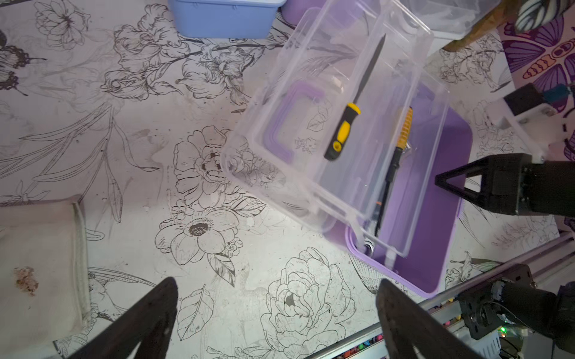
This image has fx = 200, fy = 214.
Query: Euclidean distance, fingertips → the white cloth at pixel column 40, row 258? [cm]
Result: It measures 26.9 cm.
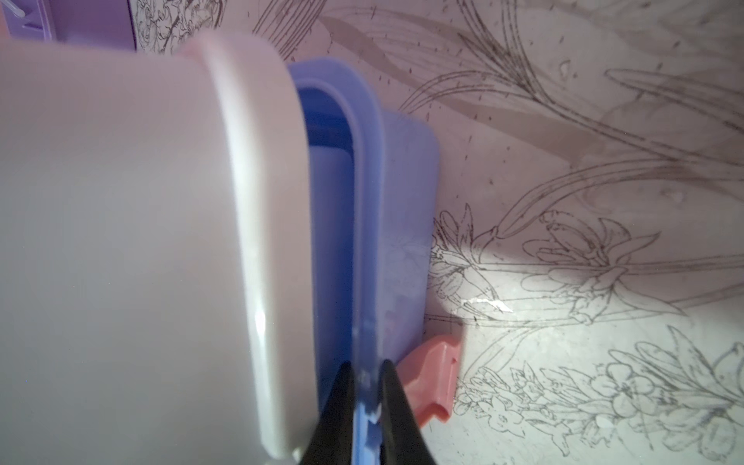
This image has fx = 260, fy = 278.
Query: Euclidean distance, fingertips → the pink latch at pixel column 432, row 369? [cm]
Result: It measures 4.7 cm.
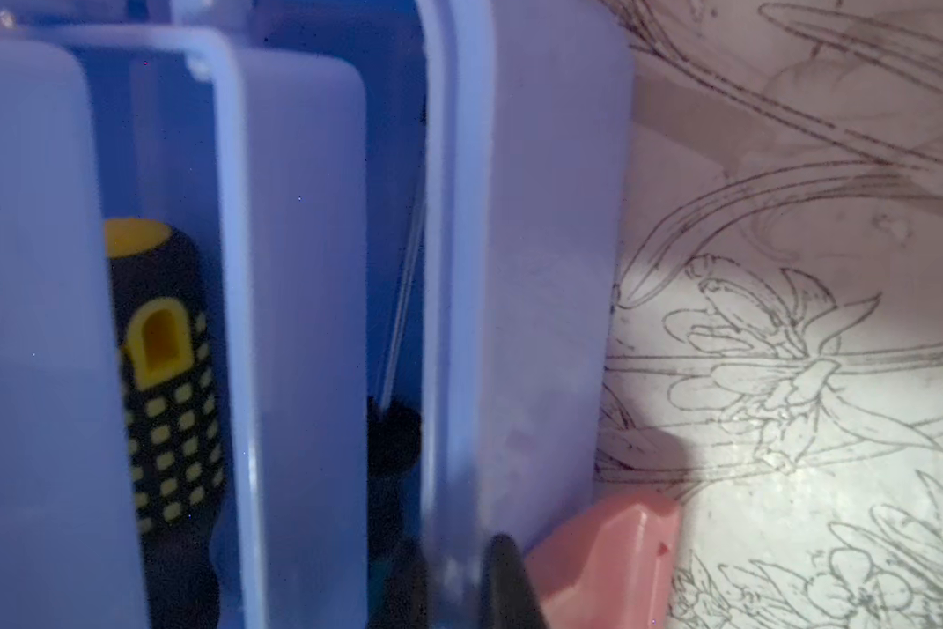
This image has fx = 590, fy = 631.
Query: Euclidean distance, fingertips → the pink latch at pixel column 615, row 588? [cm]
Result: It measures 5.5 cm.
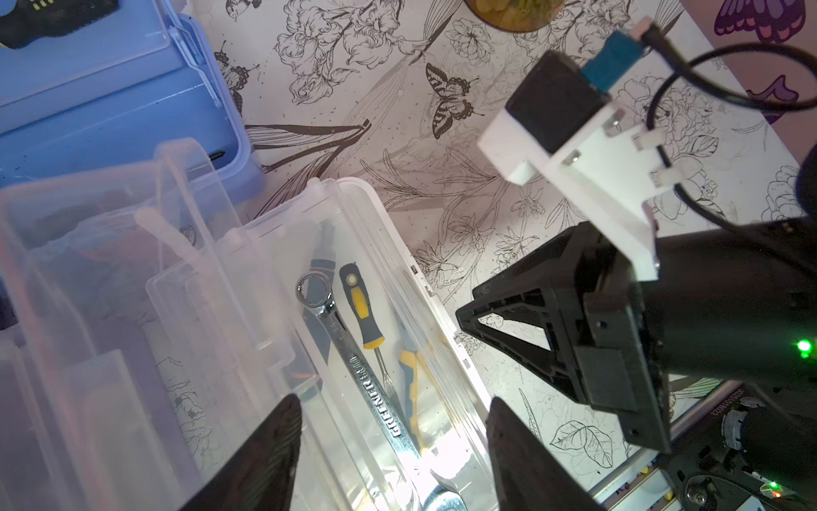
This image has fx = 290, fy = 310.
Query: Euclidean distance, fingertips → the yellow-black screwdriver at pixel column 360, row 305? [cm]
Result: It measures 17.5 cm.
